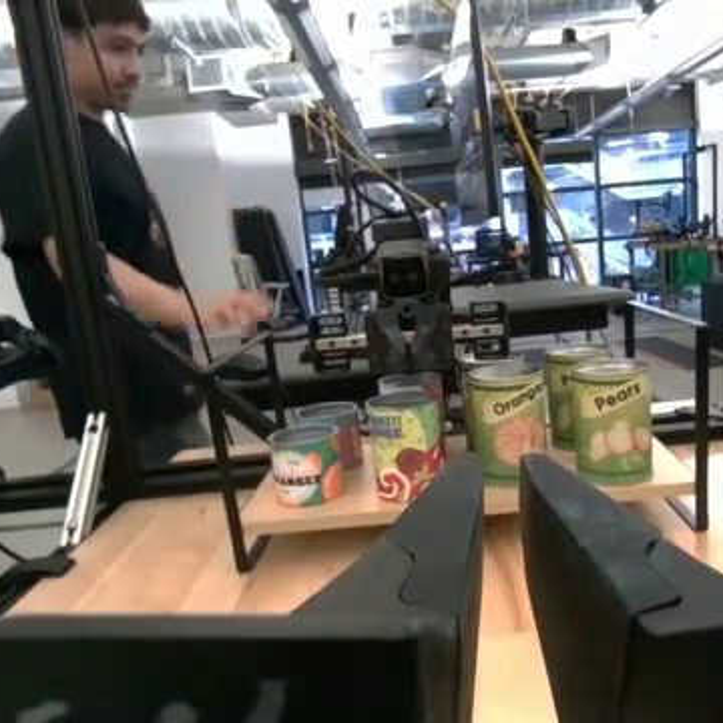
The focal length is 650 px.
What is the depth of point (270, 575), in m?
0.559
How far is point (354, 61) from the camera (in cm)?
524.4
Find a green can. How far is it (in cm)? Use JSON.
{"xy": [613, 382], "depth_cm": 54.7}
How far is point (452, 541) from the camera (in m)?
0.073
